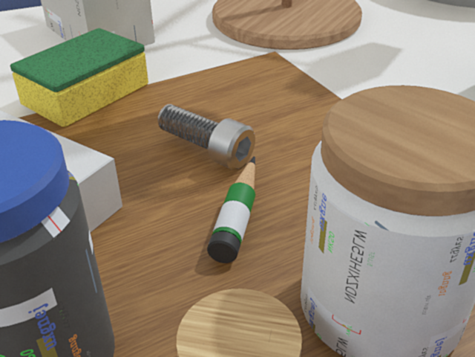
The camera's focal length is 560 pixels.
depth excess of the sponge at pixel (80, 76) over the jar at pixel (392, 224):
21.1 cm
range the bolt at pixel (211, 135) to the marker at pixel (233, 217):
7.9 cm
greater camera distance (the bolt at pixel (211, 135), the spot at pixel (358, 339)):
The bolt at pixel (211, 135)
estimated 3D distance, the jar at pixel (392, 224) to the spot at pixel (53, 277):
12.2 cm
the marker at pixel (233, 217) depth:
31.6 cm
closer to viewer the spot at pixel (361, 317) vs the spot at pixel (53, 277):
The spot at pixel (53, 277)
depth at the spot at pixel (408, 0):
62.3 cm
